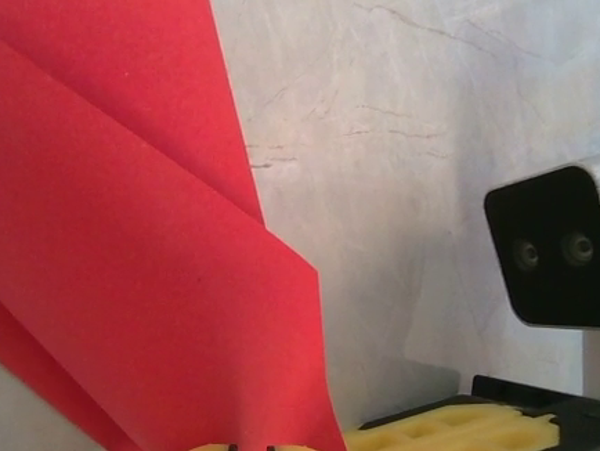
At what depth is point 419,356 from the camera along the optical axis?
16.5 centimetres

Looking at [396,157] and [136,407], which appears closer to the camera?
[136,407]

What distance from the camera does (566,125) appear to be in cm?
23.9

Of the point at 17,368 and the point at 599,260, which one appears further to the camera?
the point at 599,260

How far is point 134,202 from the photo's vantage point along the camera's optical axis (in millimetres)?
85

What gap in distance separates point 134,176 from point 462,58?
13.0 cm

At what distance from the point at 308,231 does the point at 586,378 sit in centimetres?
9.6

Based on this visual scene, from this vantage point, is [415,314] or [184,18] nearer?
[184,18]

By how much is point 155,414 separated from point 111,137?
4.7cm

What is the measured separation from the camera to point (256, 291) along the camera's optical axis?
3.95 inches

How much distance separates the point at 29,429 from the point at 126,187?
0.04m

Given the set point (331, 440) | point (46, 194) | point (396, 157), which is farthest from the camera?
point (396, 157)

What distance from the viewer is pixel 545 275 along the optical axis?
150 mm

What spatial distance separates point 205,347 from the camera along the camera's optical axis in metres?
0.09

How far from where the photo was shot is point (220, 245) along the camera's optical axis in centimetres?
9.6

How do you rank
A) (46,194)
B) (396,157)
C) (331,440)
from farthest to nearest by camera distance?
(396,157), (331,440), (46,194)

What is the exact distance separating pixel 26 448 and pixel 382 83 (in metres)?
0.12

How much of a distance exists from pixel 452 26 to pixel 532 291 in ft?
0.28

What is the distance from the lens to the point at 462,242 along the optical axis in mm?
182

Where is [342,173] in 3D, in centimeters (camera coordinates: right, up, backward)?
(1.0, 1.3, -14.0)

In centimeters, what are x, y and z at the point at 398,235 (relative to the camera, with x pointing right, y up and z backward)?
(2.8, -0.3, -15.7)

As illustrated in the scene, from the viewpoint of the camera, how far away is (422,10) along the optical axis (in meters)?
0.17

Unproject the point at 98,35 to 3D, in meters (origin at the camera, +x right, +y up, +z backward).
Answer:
(-0.032, 0.030, -0.086)
